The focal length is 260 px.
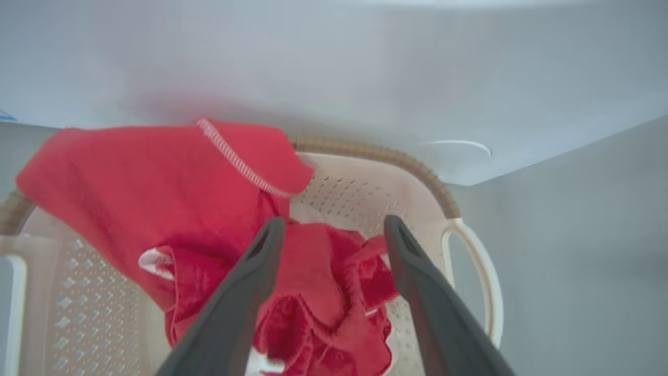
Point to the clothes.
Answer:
[319,292]

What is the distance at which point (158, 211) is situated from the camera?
179 mm

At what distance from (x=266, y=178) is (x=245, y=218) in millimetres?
37

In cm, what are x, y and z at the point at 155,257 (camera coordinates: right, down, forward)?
(-13.2, 4.2, 18.4)

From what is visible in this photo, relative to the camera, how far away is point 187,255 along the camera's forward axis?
0.614 feet

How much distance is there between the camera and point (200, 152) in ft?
0.59

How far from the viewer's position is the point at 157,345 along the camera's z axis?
0.738ft

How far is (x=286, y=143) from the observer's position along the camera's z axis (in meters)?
0.19

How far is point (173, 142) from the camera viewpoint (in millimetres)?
173

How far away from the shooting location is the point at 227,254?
0.669 ft

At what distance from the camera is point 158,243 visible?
18.5cm

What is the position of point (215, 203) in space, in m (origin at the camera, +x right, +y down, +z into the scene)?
(-0.089, 0.002, 0.189)
